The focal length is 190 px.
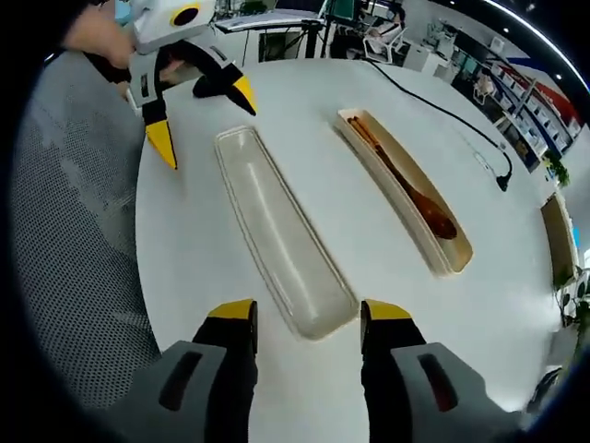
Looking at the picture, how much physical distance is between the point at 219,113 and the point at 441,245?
0.338 metres

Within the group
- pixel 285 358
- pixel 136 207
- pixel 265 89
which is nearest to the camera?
pixel 285 358

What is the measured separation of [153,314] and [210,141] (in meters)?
0.206

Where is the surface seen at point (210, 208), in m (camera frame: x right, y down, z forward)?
(-0.089, -0.008, 0.171)

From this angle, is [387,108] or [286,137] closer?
[286,137]

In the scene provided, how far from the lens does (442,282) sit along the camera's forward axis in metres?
0.157

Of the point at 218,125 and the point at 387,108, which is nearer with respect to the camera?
the point at 218,125

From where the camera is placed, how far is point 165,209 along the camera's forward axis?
165mm

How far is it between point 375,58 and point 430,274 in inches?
94.34

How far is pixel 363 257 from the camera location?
0.536 feet

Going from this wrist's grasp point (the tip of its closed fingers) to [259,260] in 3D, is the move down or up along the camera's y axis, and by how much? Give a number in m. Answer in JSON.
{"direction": "up", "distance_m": 0.019}

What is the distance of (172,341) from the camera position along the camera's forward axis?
0.358ft

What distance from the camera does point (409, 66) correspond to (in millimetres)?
2168

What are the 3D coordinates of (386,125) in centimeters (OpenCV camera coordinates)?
(13.0, -14.3, 26.7)

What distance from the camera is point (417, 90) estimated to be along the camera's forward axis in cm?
40.1

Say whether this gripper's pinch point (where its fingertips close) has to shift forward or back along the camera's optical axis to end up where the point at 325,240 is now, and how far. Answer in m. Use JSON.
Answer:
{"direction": "forward", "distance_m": 0.040}

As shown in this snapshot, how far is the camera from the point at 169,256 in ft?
0.472

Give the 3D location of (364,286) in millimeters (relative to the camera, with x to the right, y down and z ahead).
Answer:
(50, 59, 151)

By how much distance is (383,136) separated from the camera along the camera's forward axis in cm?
22.4

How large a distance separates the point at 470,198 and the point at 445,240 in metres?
0.130

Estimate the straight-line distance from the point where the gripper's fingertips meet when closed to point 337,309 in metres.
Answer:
0.027

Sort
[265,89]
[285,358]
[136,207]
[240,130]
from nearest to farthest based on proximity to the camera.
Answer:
[285,358] → [136,207] → [240,130] → [265,89]

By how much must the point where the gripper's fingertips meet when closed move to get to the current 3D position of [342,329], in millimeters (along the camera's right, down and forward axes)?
(18, 33, 6)

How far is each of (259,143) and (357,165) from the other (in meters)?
0.117

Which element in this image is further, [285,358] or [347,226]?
[347,226]

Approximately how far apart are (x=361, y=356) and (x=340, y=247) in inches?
3.82

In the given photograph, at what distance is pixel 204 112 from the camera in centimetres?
24.8
